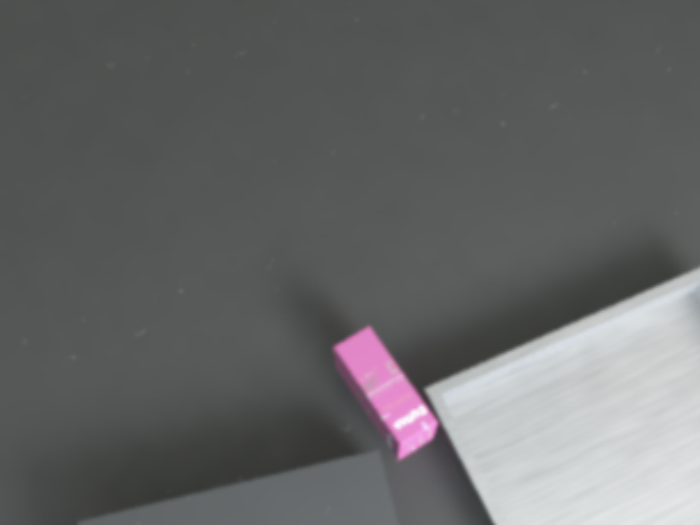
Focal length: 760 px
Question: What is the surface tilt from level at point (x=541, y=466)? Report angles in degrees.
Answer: ~0 deg

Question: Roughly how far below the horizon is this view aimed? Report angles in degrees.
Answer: ~61 deg

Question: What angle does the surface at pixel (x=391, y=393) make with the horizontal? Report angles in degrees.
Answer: ~0 deg

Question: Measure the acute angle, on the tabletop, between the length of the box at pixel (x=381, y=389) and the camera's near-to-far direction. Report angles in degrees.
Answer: ~30 deg

